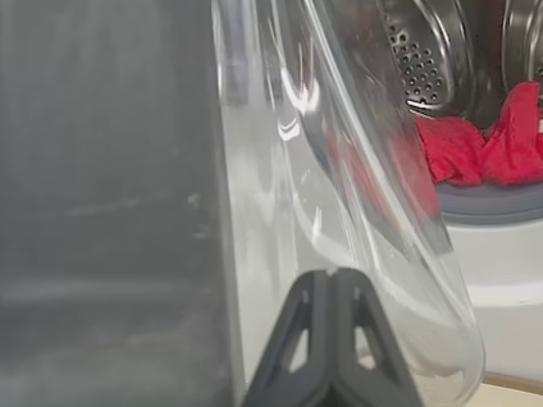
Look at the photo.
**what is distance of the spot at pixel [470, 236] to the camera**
Its depth is about 53.1 cm.

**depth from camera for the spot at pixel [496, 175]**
I'd estimate 52.1 cm.

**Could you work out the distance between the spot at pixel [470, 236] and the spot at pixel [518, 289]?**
About 6.6 cm.

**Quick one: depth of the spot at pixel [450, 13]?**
I'd say 77.0 cm.

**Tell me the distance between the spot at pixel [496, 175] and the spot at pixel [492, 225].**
I get 4.3 cm.

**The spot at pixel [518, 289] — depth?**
I'd say 53.8 cm.

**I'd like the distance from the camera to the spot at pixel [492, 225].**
52.1 cm.

